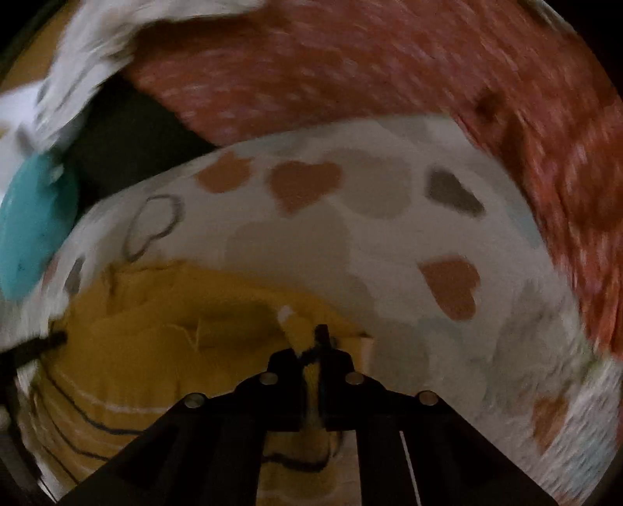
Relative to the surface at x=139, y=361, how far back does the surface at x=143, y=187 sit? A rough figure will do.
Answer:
About 0.20 meters.
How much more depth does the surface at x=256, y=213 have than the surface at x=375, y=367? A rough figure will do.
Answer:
Depth difference is 0.08 meters.
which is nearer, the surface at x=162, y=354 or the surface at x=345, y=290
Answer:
That would be the surface at x=162, y=354.
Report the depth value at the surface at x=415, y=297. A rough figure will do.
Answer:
Close to 0.18 meters.
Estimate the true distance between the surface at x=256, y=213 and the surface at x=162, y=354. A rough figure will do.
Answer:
It comes to 0.16 meters.
